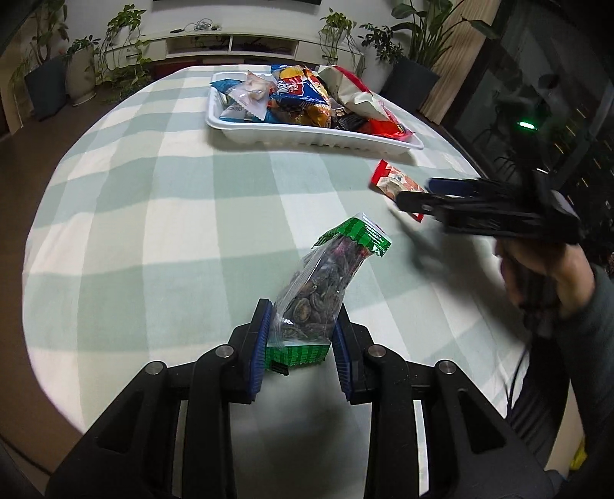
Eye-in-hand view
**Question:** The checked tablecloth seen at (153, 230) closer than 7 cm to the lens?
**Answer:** no

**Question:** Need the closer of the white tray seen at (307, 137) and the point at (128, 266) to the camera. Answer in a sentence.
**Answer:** Between the white tray seen at (307, 137) and the point at (128, 266), the one more in the foreground is the point at (128, 266).

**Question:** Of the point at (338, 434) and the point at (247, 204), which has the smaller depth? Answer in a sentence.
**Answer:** Out of the point at (338, 434) and the point at (247, 204), closest to the camera is the point at (338, 434).

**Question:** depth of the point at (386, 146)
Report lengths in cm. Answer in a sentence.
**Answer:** The z-distance from the camera to the point at (386, 146) is 26.0 cm.

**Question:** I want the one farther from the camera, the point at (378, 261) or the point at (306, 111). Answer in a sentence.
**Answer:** Between the point at (378, 261) and the point at (306, 111), the object deeper in the scene is the point at (306, 111).

